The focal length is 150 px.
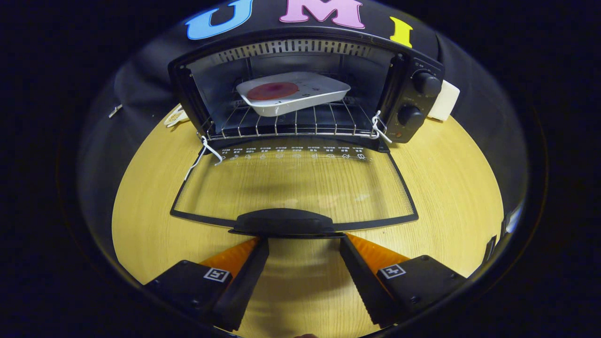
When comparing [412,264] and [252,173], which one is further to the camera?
[252,173]

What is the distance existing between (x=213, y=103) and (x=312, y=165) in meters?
0.19

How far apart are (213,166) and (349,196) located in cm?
20.9

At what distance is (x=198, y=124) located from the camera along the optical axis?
0.17 m

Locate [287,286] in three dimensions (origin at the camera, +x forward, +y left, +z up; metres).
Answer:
(0.114, 0.017, -0.129)

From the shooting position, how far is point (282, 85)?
0.667ft

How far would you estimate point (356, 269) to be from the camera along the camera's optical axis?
8.8cm

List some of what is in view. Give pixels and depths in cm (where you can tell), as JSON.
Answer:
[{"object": "food", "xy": [272, 90], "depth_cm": 19.0}, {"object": "door handle", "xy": [284, 221]}, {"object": "toaster oven", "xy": [305, 89], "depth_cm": 19.1}, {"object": "wire rack", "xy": [291, 123]}, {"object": "glass door", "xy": [296, 188]}]

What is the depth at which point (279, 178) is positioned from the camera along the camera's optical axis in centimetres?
19.9

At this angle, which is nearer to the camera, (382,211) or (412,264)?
(412,264)

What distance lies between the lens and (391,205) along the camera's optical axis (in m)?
0.17

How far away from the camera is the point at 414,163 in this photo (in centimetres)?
21.1

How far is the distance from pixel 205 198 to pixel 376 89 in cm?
28.8

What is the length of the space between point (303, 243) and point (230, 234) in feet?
0.28

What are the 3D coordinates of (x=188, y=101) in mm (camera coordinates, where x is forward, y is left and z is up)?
(134, 151, 110)

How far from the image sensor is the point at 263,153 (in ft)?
0.75

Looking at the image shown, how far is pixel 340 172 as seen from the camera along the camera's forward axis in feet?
0.67

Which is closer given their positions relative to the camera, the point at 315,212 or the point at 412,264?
the point at 412,264
